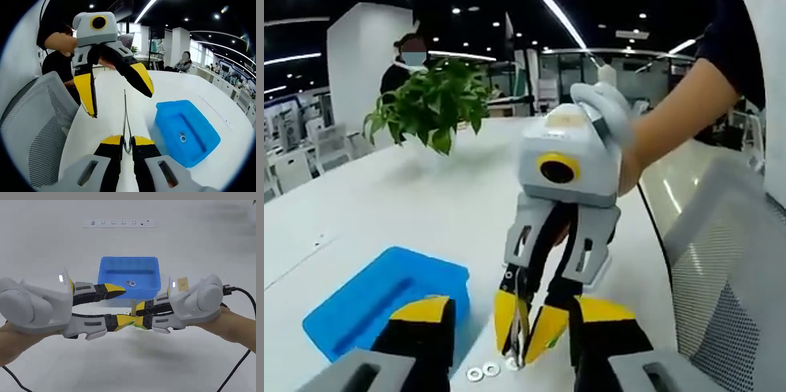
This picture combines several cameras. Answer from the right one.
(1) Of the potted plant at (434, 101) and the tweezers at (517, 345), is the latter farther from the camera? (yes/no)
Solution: no
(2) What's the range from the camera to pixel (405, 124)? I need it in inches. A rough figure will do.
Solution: 23 in
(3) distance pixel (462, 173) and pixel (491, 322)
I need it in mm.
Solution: 511 mm
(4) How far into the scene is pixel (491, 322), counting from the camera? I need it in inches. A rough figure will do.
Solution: 9 in
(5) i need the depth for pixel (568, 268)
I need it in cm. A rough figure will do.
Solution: 16 cm
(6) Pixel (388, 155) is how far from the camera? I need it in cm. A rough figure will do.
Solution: 98 cm
